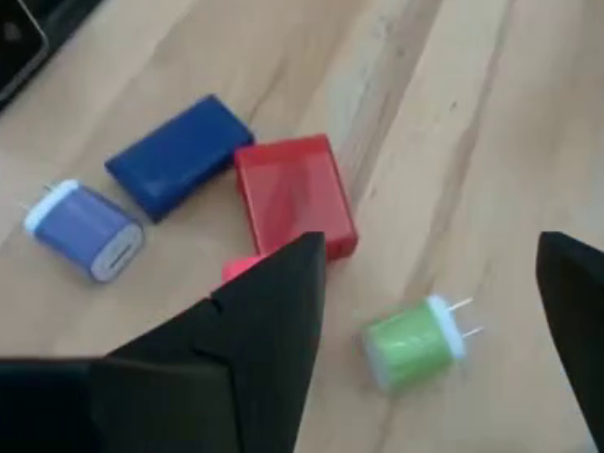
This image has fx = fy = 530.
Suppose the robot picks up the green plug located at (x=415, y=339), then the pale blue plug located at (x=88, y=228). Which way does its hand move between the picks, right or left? left
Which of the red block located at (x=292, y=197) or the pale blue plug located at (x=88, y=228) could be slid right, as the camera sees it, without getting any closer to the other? the red block
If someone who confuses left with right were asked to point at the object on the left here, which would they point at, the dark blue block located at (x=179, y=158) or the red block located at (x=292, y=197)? the red block
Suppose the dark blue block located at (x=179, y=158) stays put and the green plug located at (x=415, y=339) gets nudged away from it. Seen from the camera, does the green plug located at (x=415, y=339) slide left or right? right
